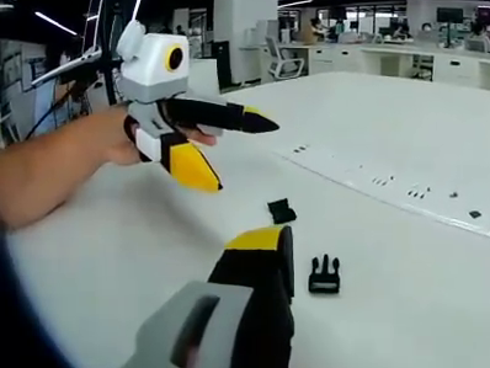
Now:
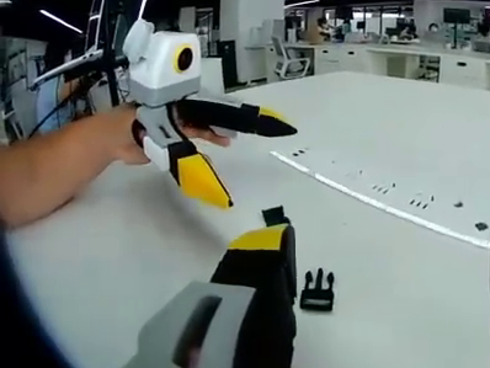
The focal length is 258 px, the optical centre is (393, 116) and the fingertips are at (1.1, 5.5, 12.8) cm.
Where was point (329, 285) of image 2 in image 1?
[335, 270]
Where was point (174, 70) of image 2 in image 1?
[165, 69]
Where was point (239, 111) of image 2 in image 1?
[225, 109]
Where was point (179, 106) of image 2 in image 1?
[168, 105]
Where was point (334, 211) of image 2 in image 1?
[336, 202]
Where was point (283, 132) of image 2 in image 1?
[266, 128]
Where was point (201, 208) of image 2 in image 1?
[196, 205]
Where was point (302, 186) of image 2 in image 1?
[303, 180]
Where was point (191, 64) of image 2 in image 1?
[181, 64]
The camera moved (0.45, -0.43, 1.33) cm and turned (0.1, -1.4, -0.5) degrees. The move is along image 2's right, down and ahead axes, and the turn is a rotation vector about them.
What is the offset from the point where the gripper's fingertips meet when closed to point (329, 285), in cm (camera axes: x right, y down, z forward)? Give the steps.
Same point in image 1: (335, 270)
Lens distortion: too large to triangulate
Depth ~ 13.9 cm
Right of the camera ~ -4.2 cm
Down from the camera ~ 11.1 cm
Offset = (right, down, depth) - fingertips = (-4.2, 11.1, 13.9) - (1.1, 5.5, 12.8) = (-5.3, 5.6, 1.1) cm
Between the fingers? no
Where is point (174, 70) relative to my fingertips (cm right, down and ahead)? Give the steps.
Same point in image 1: (165, 69)
Lens distortion: too large to triangulate
Depth ~ 17.1 cm
Right of the camera ~ -20.3 cm
Down from the camera ~ -4.2 cm
Offset = (right, down, depth) - fingertips = (-20.3, -4.2, 17.1) - (1.1, 5.5, 12.8) = (-21.4, -9.7, 4.3) cm
Between the fingers? no
